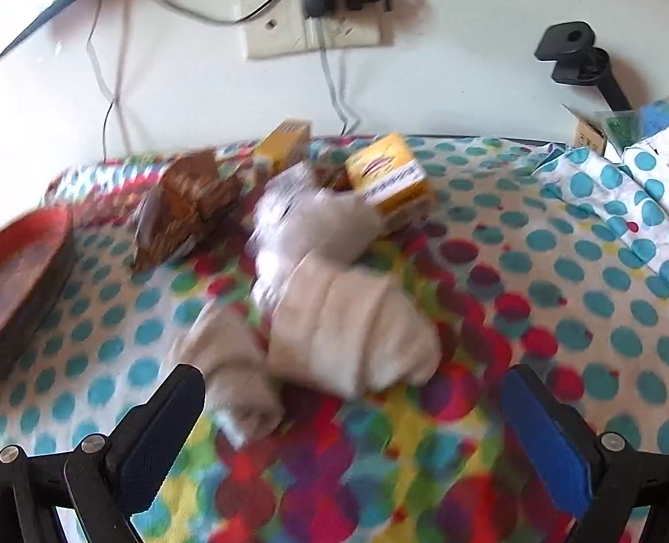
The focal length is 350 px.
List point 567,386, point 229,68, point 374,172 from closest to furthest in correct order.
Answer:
point 567,386 → point 374,172 → point 229,68

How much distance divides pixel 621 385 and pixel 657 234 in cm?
14.4

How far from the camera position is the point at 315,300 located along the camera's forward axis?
0.159m

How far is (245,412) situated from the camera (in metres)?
0.146

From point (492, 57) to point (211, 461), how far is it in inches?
18.17

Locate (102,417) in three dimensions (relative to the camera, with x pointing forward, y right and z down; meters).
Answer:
(0.167, -0.141, 0.088)

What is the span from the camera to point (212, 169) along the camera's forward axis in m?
0.274

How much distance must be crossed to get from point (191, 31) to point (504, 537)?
0.565m

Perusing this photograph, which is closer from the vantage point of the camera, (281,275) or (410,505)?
(410,505)

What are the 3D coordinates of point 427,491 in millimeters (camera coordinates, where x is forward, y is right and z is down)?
(124, 38, 93)

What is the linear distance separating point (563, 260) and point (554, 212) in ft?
0.220

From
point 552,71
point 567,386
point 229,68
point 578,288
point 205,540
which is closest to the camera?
point 205,540

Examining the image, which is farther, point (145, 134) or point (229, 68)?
point (145, 134)

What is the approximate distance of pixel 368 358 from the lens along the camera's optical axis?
145mm

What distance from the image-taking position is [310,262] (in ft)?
0.572

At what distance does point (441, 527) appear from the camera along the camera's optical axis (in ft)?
0.362

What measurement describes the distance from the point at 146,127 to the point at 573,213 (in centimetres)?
58.0

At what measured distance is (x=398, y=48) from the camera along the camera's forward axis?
350 millimetres

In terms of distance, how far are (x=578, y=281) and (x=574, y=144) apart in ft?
0.961

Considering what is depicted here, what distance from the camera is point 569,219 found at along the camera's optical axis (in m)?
0.246

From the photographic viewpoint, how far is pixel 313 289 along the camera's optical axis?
16.3 centimetres

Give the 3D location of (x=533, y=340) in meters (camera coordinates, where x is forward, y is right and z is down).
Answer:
(0.170, 0.110, 0.039)

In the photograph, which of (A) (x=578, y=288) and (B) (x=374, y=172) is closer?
(A) (x=578, y=288)
